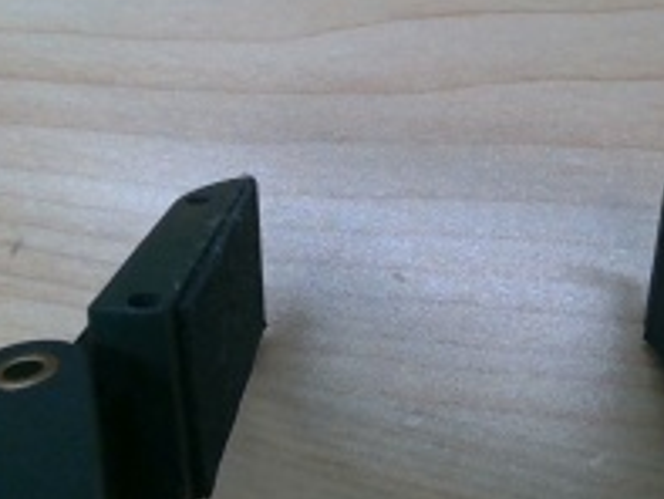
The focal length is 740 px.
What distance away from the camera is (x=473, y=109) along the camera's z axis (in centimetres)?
12.5

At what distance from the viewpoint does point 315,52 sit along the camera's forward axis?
134mm

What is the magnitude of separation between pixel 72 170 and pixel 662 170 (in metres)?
0.099

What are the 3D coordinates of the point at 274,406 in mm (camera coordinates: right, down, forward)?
(-8, 22, 107)

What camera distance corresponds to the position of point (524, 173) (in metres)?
0.118

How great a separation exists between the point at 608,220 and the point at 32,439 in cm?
8.8

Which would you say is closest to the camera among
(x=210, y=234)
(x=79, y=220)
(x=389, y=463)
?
(x=210, y=234)

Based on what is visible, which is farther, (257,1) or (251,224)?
(257,1)

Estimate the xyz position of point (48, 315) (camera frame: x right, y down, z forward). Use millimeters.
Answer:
(-43, 10, 118)

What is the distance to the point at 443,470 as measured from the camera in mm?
101

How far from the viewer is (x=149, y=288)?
0.071m

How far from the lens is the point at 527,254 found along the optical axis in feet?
0.369

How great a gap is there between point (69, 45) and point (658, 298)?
11.3 centimetres

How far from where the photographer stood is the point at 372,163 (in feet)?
0.402

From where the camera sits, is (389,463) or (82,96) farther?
(82,96)

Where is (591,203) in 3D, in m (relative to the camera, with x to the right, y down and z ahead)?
(0.042, -0.007, 0.114)

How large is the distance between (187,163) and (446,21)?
0.177 feet

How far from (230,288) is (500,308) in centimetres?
4.5

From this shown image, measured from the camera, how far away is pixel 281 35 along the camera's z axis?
0.136 m

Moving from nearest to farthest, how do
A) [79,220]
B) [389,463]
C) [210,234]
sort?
[210,234]
[389,463]
[79,220]

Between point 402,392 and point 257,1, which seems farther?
point 257,1

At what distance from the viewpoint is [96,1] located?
145 millimetres

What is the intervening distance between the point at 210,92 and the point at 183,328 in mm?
73
